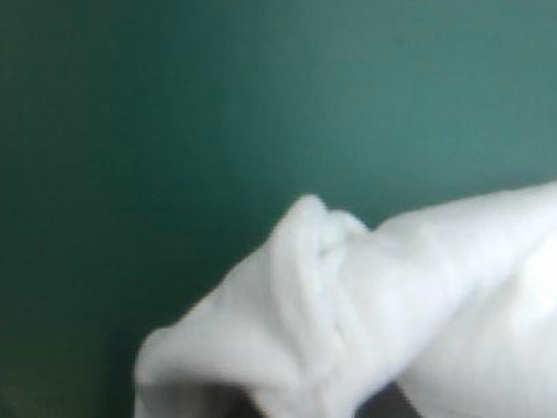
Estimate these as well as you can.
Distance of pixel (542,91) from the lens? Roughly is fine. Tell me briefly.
The depth of pixel (542,91) is 0.13 m.
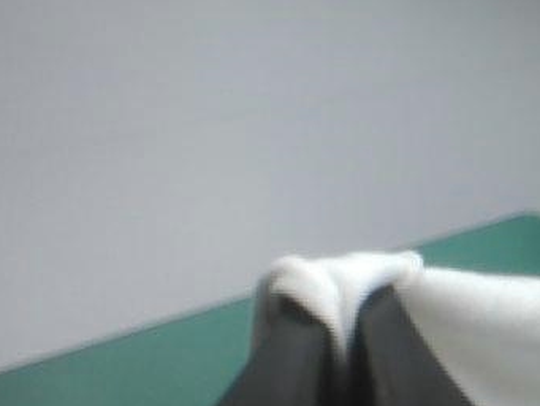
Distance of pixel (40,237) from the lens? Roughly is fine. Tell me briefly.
The depth of pixel (40,237) is 2.06 m.
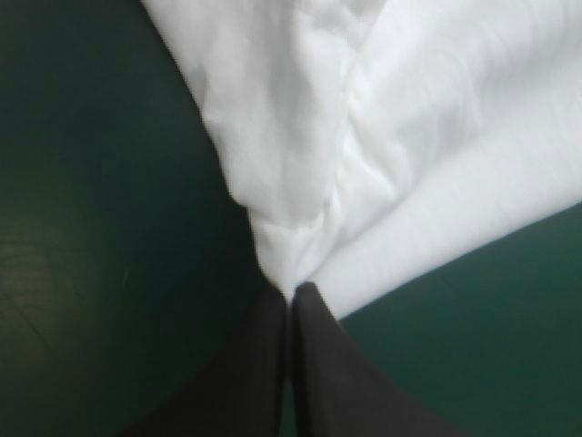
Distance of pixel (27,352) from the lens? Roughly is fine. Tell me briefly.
The depth of pixel (27,352) is 0.15 m.
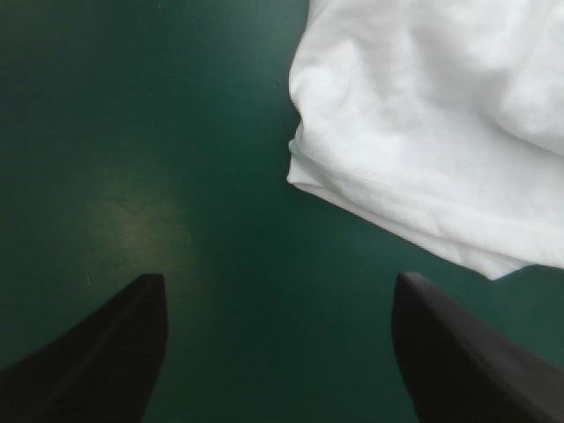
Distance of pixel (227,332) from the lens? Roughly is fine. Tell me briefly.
The depth of pixel (227,332) is 0.24 m.
